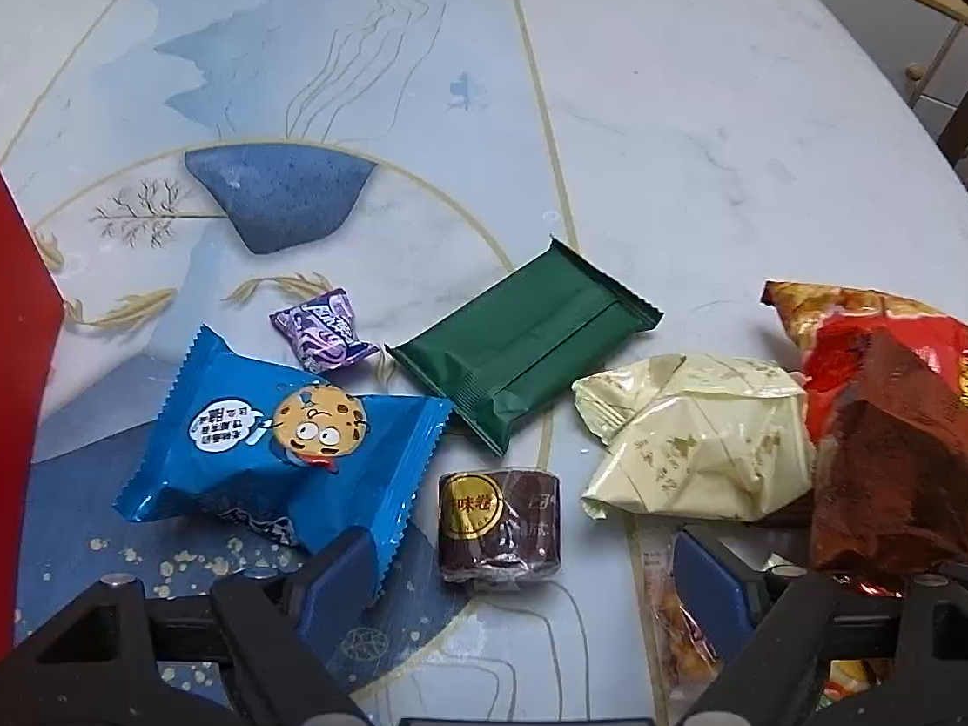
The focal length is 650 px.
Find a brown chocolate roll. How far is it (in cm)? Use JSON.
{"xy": [501, 527], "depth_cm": 17.1}
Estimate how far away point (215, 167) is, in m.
0.26
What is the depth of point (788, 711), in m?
0.06
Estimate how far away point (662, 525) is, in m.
0.21
